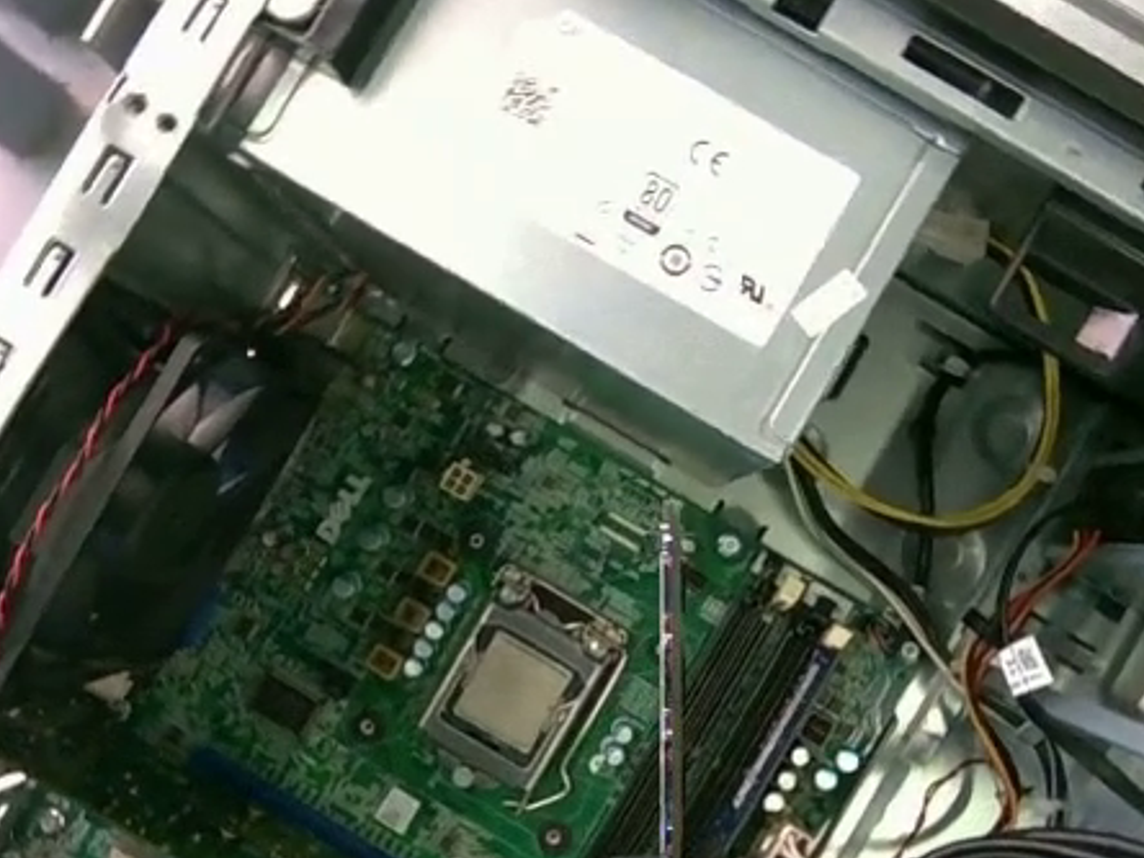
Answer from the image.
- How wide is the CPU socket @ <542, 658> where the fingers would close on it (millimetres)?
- 49 mm.
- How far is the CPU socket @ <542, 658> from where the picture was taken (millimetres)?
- 347 mm.
